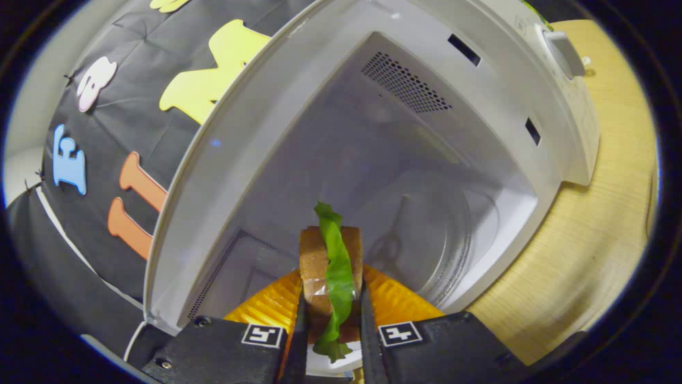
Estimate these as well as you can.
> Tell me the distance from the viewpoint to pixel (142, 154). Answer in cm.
38.5 cm
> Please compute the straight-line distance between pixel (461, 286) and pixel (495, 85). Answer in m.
0.165 m
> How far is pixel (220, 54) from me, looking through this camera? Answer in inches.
16.0 in
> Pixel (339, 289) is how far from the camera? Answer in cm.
9.8 cm
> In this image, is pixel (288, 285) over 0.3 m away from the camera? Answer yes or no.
No
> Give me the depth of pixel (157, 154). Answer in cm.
39.7 cm
